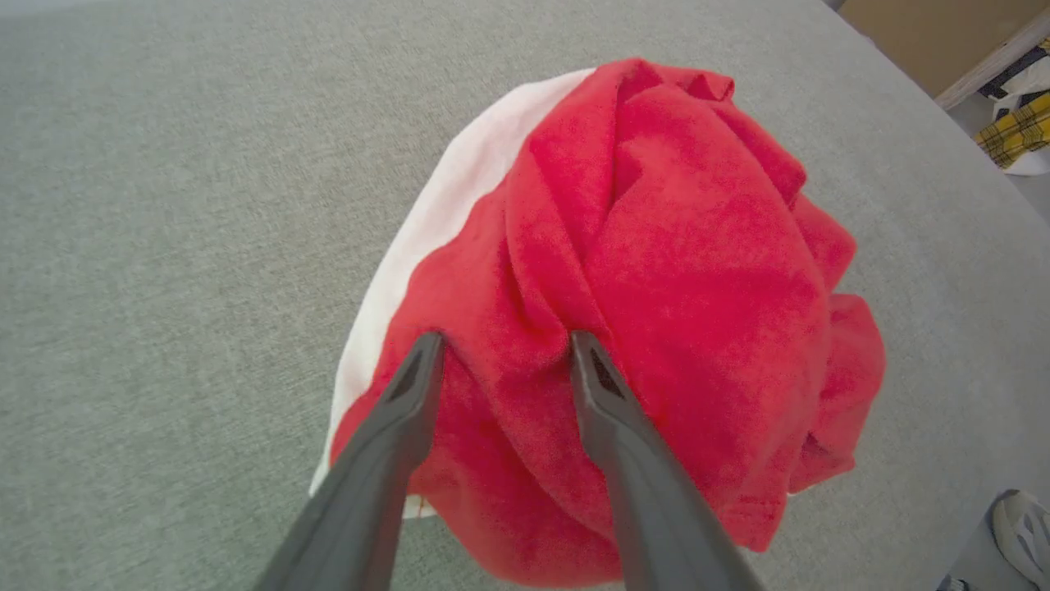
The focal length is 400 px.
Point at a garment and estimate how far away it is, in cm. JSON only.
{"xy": [614, 220], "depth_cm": 10.7}
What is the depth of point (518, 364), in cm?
10.2
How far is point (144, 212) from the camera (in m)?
0.141
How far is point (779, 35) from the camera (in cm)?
33.0
